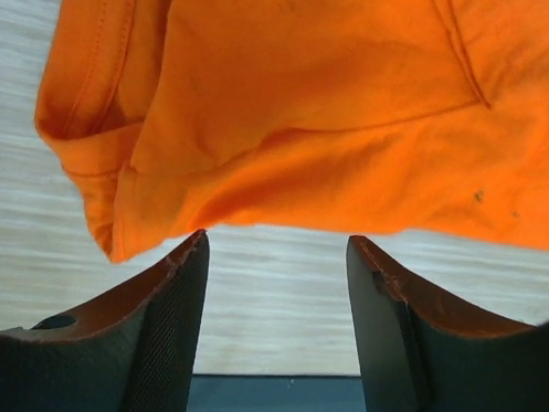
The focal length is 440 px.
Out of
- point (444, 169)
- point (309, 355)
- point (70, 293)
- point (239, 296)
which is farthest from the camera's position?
point (309, 355)

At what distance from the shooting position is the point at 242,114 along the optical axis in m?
0.169

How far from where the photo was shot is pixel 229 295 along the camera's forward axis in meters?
0.249

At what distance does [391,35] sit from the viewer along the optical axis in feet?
0.517

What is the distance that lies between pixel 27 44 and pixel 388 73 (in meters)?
0.131

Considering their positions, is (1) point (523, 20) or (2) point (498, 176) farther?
(2) point (498, 176)

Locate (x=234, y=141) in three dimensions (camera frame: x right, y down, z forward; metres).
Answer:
(-0.016, -0.026, 0.174)

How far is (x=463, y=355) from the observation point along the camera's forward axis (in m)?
0.055

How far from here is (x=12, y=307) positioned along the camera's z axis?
23.0 cm

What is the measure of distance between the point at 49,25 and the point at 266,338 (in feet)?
0.694

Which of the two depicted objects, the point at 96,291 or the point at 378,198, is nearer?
the point at 378,198

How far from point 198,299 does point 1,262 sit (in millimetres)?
133

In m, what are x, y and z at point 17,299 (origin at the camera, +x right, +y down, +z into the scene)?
(-0.132, 0.048, 0.227)

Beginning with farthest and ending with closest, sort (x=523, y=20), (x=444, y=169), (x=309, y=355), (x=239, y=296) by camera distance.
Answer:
(x=309, y=355) → (x=239, y=296) → (x=444, y=169) → (x=523, y=20)

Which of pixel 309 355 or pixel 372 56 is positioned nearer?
pixel 372 56

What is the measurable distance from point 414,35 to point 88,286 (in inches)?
7.67

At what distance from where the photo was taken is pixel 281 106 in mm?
168

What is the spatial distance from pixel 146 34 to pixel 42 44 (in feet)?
0.119

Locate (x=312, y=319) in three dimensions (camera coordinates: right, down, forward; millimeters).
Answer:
(24, 72, 276)

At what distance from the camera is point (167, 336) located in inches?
3.78

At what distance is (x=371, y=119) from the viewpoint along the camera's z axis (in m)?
0.178

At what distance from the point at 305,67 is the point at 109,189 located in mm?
92

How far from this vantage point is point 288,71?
0.162m
